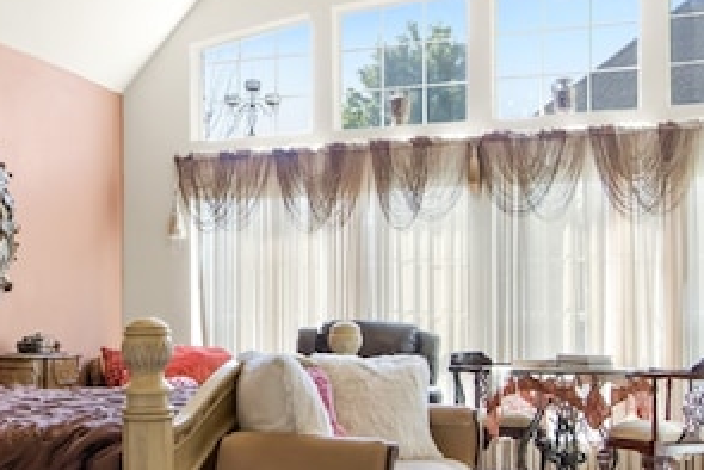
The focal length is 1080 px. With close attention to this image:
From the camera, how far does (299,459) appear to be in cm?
315

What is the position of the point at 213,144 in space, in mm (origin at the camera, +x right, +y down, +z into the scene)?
(-997, -650, 7711)

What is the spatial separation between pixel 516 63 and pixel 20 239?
11.2 ft

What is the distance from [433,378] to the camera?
675 cm

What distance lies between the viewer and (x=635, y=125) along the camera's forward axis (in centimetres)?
690

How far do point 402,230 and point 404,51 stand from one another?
1243mm

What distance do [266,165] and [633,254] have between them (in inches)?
97.0

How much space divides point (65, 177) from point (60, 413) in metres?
3.77

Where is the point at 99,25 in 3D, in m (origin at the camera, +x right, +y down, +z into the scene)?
(-1.67, -1.38, 7.03)

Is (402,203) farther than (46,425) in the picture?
Yes

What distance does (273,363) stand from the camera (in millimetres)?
3303

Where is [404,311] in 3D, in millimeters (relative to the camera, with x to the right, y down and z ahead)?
(338, 509, 7223)

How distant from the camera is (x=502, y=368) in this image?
693 cm

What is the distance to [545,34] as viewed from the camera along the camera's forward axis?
23.8ft

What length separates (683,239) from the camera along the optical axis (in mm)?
6736

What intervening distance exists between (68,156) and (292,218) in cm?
158

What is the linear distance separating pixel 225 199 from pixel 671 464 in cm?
334

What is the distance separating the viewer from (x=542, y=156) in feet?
22.8

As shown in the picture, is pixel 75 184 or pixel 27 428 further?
pixel 75 184

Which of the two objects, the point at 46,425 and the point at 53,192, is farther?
the point at 53,192

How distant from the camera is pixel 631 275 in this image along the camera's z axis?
6819mm
